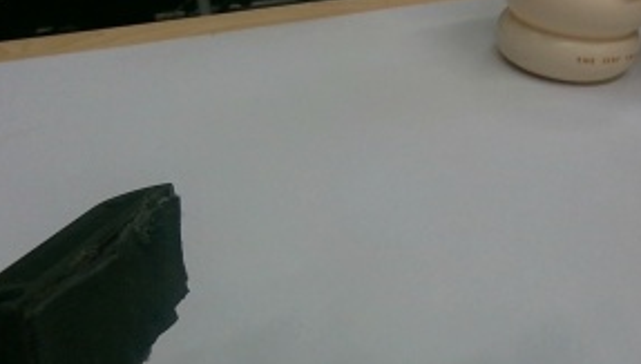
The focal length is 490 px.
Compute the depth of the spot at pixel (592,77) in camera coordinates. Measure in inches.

I'd estimate 12.4 inches.

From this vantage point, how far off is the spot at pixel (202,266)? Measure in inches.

8.2 inches or so.

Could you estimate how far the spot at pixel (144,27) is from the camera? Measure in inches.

About 18.4 inches from the camera.

